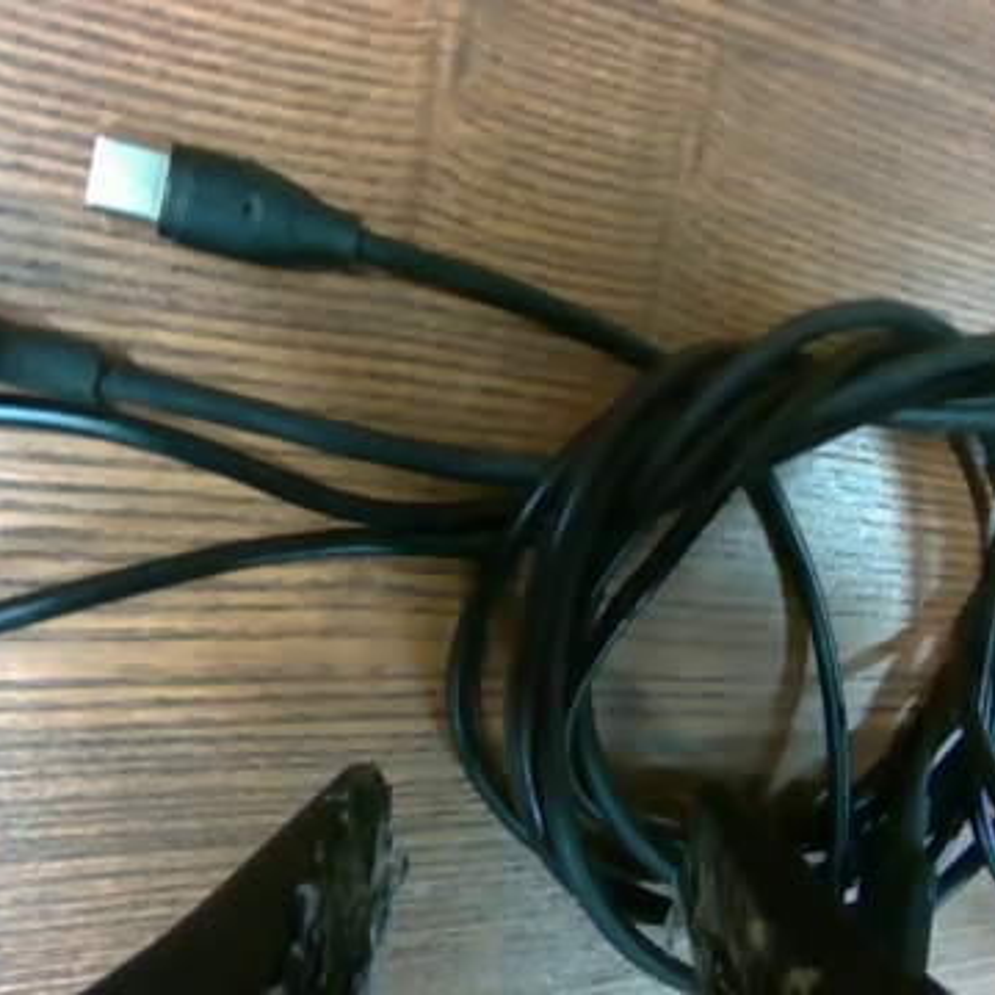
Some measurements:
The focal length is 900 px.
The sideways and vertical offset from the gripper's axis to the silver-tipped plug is 4.4cm left and 6.0cm up.
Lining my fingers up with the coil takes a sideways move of 4.7cm right.
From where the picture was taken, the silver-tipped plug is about 9.8cm away.
